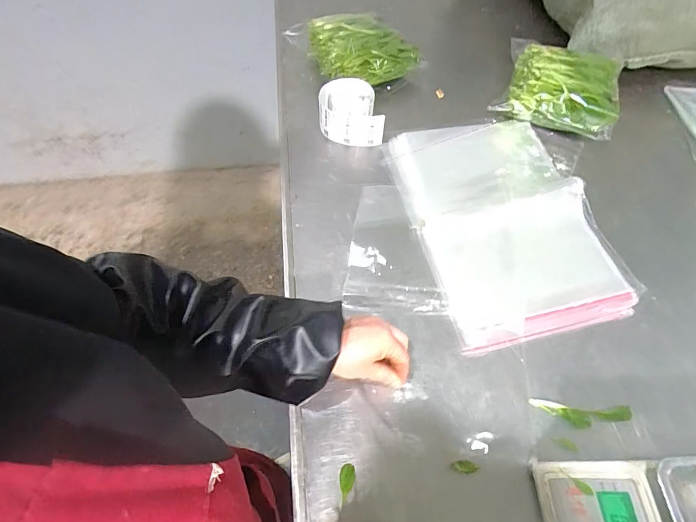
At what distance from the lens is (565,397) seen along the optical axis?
18.17 inches

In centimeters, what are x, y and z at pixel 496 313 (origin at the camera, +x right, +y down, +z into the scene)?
(19.7, 7.0, 50.0)

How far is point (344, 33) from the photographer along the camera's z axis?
70.4cm

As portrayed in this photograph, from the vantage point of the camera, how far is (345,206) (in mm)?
603

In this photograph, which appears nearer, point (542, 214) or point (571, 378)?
point (571, 378)

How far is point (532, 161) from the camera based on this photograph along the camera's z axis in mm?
637

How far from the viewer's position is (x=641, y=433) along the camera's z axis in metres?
0.440

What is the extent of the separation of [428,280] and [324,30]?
20.03 inches

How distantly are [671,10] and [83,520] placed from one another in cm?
97.1

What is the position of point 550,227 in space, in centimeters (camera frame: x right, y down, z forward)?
(29.8, -4.9, 55.4)

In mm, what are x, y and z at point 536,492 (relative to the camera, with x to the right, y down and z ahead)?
(200, 245, 397)

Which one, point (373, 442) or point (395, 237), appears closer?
point (373, 442)

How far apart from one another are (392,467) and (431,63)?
742mm

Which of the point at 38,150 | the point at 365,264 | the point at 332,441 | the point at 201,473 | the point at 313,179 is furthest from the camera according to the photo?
the point at 38,150

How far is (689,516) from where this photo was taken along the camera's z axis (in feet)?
1.059

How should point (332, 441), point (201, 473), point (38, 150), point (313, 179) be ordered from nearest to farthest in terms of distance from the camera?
point (201, 473) → point (332, 441) → point (313, 179) → point (38, 150)

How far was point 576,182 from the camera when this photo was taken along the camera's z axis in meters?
0.578

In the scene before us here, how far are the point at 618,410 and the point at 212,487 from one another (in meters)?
0.462

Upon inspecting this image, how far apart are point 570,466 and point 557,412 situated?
0.071m

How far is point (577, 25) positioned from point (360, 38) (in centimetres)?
39.7

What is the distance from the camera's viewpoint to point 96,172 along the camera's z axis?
1.471 meters

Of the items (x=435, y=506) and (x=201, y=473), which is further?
(x=435, y=506)

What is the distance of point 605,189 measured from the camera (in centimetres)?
63.5
